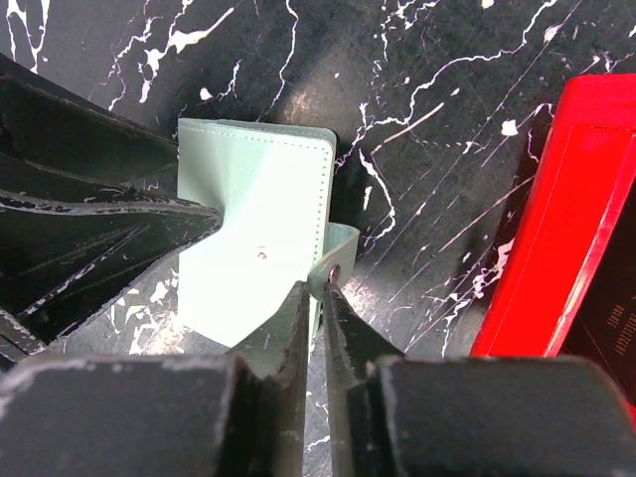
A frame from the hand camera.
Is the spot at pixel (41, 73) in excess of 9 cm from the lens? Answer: yep
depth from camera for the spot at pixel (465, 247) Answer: Its depth is about 17.4 cm.
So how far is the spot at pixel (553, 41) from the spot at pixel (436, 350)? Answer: Best guess: 14.0 cm.
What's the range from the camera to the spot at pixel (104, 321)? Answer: About 23.4 cm from the camera.
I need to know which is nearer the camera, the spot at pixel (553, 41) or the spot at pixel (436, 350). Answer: The nearer one is the spot at pixel (553, 41).
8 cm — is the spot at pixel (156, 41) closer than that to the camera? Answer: nope
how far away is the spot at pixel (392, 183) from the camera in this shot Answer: 17.4 cm, roughly.
